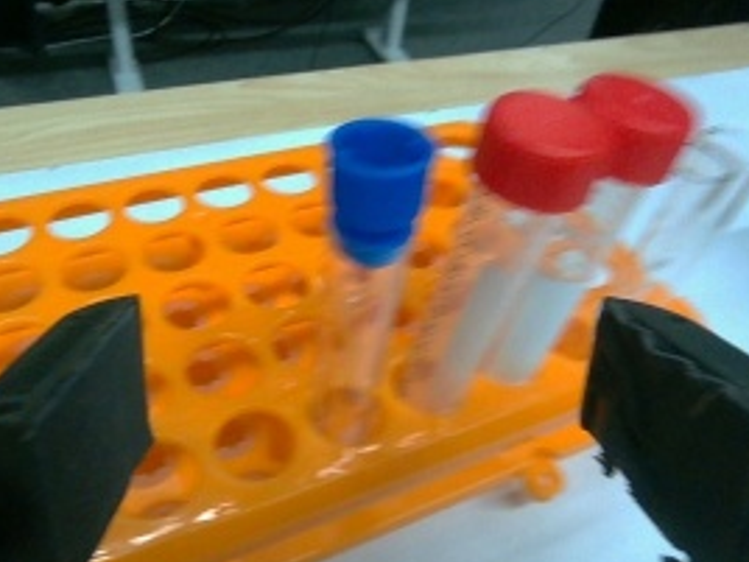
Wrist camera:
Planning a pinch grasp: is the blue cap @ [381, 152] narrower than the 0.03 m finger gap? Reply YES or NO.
YES.
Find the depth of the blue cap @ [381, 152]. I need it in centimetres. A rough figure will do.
Approximately 9 cm.
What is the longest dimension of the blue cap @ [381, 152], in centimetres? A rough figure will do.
Approximately 2 cm.
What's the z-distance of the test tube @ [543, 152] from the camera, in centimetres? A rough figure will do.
Approximately 9 cm.
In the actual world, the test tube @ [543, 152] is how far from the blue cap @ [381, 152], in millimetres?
Approximately 24 mm.
